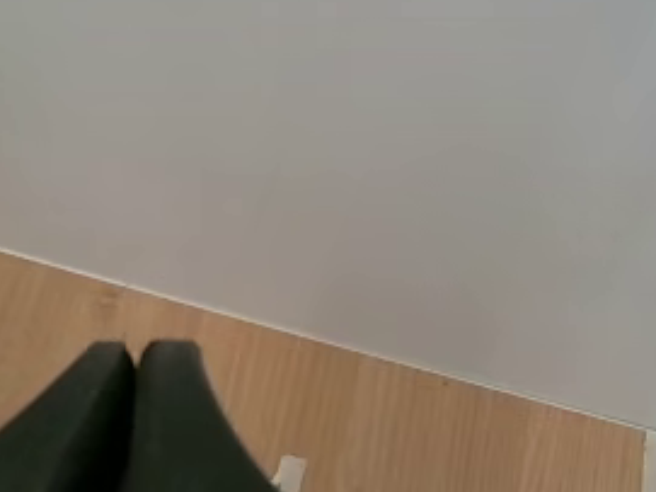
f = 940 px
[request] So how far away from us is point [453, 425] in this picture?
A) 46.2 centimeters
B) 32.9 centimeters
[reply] A)
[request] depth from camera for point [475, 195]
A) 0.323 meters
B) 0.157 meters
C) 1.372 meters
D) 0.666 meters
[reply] A)
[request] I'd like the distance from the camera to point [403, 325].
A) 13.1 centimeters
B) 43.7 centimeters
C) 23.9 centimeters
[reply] B)
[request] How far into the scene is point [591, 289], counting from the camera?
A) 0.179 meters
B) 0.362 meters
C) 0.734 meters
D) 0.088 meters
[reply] B)
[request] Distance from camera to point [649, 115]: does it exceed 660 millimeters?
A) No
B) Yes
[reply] A)
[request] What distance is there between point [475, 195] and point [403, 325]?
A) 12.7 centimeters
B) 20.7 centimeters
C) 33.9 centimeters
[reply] A)
